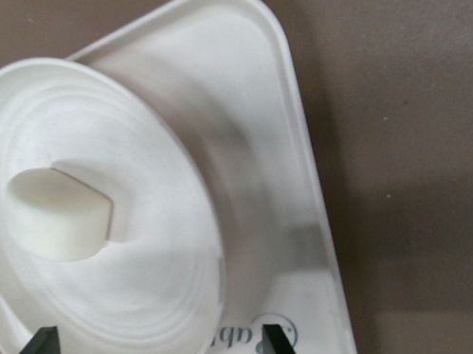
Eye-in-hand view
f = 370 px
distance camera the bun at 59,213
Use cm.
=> 19.7
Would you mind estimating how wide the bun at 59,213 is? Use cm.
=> 5.6
